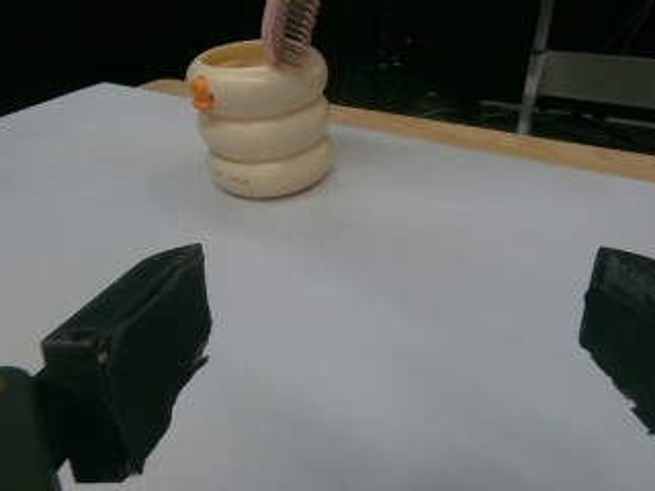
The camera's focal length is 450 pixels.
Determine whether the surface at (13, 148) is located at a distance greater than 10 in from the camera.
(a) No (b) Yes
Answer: (b)
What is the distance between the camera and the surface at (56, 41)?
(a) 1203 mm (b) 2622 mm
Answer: (a)
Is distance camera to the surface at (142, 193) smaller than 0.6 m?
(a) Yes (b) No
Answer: (a)
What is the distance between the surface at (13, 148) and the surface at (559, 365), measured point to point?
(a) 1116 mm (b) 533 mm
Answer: (b)
